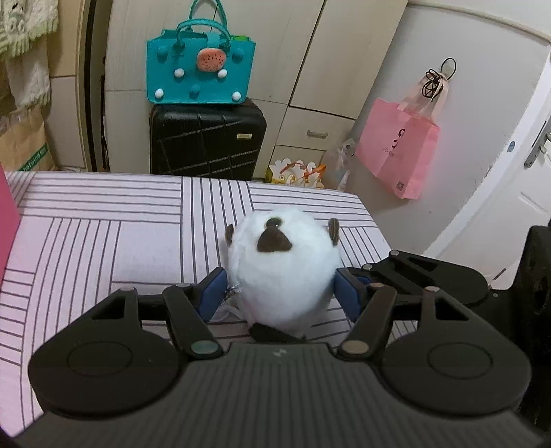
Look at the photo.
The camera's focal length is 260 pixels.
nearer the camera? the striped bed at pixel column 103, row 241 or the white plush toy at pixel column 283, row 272 the white plush toy
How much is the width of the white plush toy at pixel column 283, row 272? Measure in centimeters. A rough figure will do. 6 centimeters
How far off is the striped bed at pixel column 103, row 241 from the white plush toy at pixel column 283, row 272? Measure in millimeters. 153 millimeters
